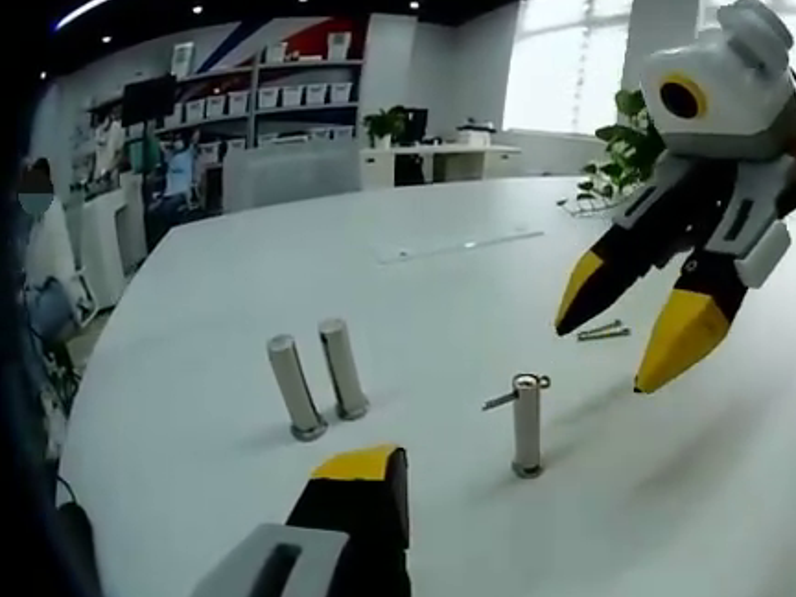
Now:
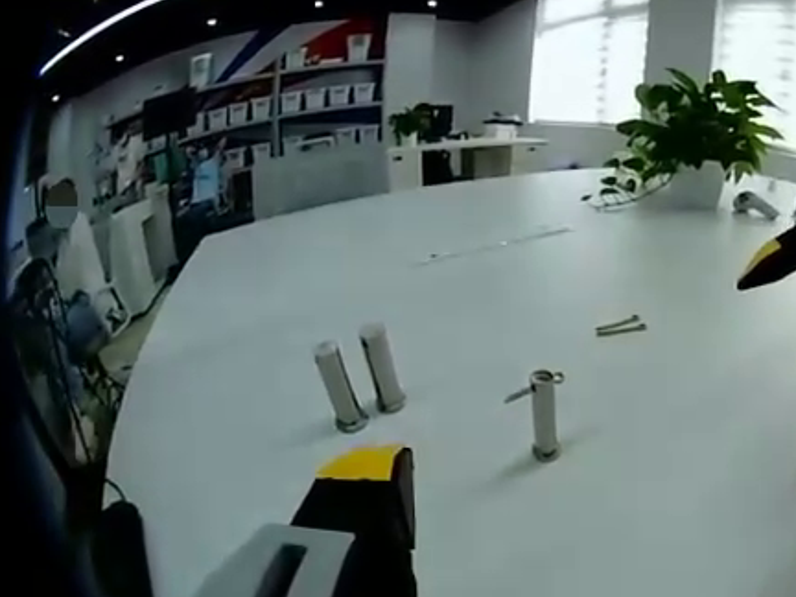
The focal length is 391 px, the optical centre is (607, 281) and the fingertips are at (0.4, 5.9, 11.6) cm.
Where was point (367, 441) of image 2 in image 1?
[352, 443]
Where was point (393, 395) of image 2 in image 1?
[354, 400]
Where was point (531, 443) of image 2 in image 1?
[512, 457]
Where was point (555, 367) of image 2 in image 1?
[539, 371]
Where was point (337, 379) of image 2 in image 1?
[293, 380]
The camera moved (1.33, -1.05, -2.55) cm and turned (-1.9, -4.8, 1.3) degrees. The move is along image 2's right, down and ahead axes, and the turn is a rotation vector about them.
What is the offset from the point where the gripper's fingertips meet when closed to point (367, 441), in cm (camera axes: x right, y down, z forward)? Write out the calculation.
In image 1: (352, 443)
Lens distortion: too large to triangulate
Depth by eye ≈ 21.6 cm
Right of the camera ≈ -16.6 cm
Down from the camera ≈ 11.0 cm
Offset = (right, down, depth) - fingertips = (-16.6, 11.0, 21.6) - (0.4, 5.9, 11.6) = (-17.0, 5.1, 10.0) cm
Is that point where the fingertips would close? no
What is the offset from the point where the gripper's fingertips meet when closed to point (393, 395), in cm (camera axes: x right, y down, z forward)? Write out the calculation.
In image 1: (354, 400)
Lens distortion: too large to triangulate
Depth by eye ≈ 24.7 cm
Right of the camera ≈ -15.7 cm
Down from the camera ≈ 8.3 cm
Offset = (right, down, depth) - fingertips = (-15.7, 8.3, 24.7) - (0.4, 5.9, 11.6) = (-16.1, 2.4, 13.1) cm
Is that point where the fingertips would close? no
